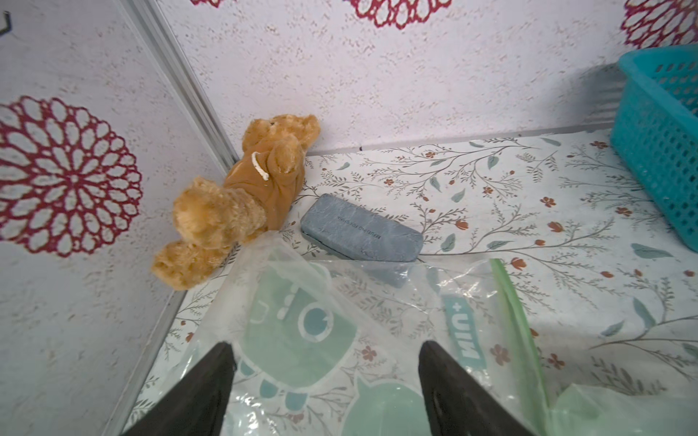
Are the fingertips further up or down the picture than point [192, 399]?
In the picture, the fingertips appear further up.
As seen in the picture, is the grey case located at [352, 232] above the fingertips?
Yes.
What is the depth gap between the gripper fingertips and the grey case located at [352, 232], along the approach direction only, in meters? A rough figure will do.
0.22 m forward.
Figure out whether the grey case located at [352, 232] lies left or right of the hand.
Easy: right.
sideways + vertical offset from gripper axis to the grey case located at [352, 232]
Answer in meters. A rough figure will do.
Shift 0.03 m right and 0.08 m down.
